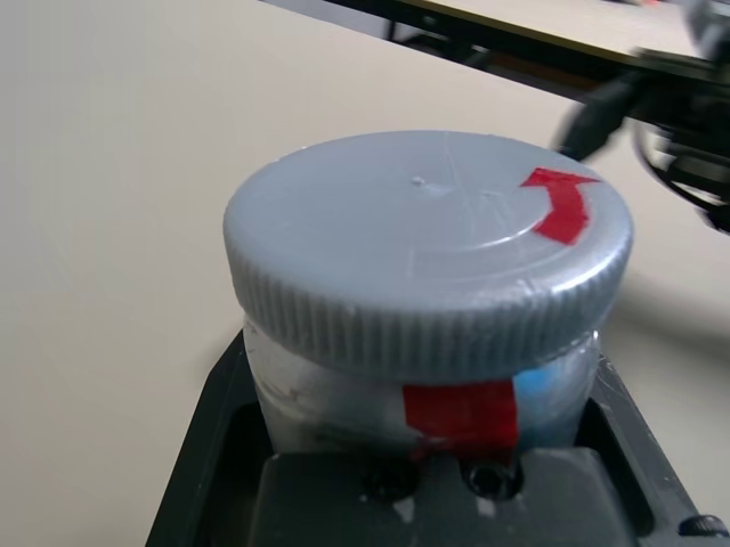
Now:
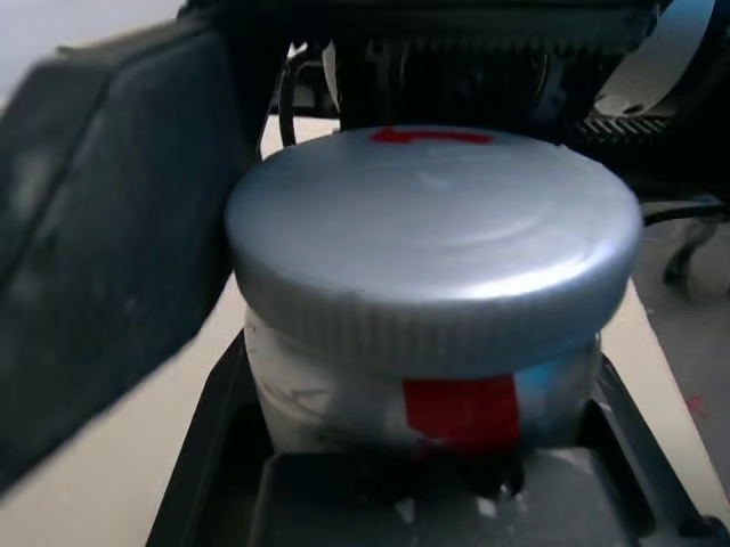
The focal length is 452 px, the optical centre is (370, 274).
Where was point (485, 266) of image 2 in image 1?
moved
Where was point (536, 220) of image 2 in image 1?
moved
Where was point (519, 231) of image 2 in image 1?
moved
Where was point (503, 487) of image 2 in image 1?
on the gripper
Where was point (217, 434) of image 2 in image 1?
on the gripper
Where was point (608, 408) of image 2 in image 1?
on the gripper
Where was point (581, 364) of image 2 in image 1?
on the gripper
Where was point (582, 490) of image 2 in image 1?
on the gripper
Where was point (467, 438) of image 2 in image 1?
on the gripper
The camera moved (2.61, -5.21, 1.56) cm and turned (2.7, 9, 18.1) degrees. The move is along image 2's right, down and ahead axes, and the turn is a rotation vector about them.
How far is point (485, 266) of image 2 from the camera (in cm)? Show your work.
In image 1: it moved, so can't triangulate
Depth ≈ 5.5 cm
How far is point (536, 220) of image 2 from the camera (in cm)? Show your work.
In image 1: it moved, so can't triangulate
Depth ≈ 6.2 cm
